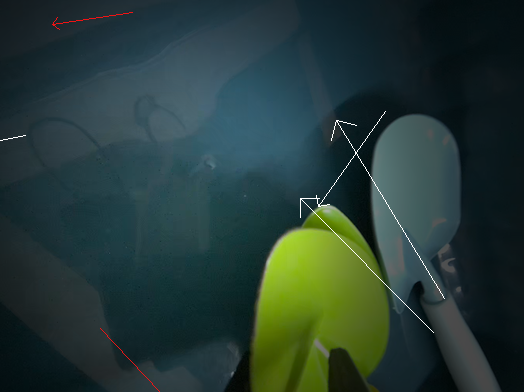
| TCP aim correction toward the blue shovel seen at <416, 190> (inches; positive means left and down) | -2, -2 |
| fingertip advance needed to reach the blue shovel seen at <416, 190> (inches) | 2 |
